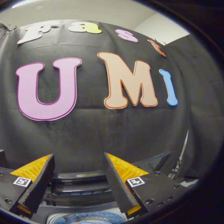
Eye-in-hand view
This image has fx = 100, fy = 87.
How far away from the viewer does the spot at pixel (47,124) sit in millimeters? -> 328
How far back from the lens is the spot at pixel (68,72) in millimeters? -> 361
Distance from camera to the spot at pixel (63,90): does it exceed 600 mm? -> no
Distance of the spot at pixel (135,60) from the lens in millimeters? -> 499
is the spot at pixel (11,110) closer than 200 mm to the camera -> no
What is the depth value of the spot at pixel (91,170) in millimeters? -> 378
